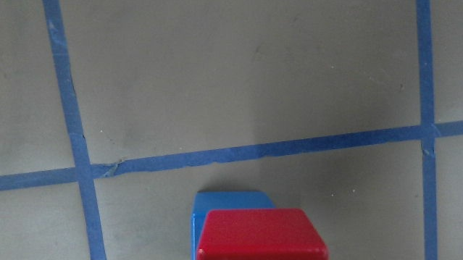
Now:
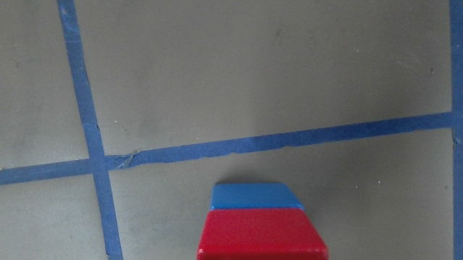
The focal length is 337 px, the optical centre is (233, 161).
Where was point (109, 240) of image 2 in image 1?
[94, 247]
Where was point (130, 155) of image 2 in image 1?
[115, 164]
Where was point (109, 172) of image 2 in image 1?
[95, 180]
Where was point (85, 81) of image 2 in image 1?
[71, 92]
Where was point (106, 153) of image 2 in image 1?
[91, 162]
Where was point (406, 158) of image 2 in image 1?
[378, 168]
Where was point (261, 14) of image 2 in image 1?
[242, 32]
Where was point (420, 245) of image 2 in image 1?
[393, 251]
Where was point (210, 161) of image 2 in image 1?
[193, 170]
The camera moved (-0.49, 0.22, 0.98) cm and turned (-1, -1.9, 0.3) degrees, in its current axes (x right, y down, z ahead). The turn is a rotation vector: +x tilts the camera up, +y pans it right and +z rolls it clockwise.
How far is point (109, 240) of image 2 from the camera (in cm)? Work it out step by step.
Match in image 1: (94, 247)
Lens distortion: small
Corrected for the turn = (94, 247) rotated by (1, 1.9, -0.3) degrees = (108, 240)
Parallax in x = 108 - 109 = -1 px, too small to triangulate
Depth by eye ≈ 22.6 cm
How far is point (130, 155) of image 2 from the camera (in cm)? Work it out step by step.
Match in image 1: (115, 164)
Lens distortion: small
Corrected for the turn = (115, 164) rotated by (1, 1.9, -0.3) degrees = (127, 159)
Parallax in y = 159 - 155 = 4 px, too small to triangulate
Depth by eye ≈ 21.7 cm
